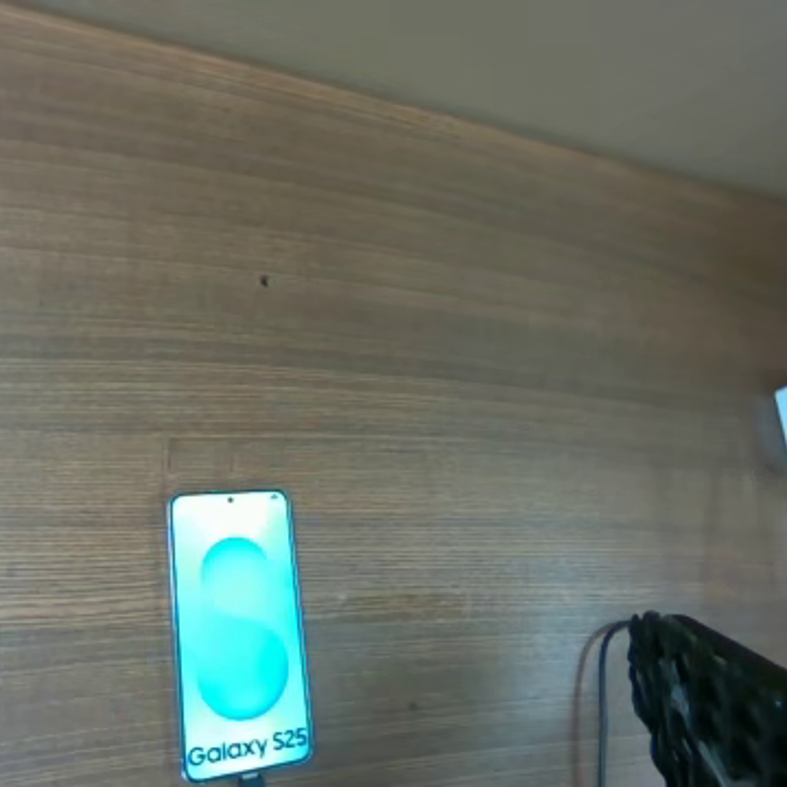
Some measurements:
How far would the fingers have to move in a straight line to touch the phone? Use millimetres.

Approximately 300 millimetres

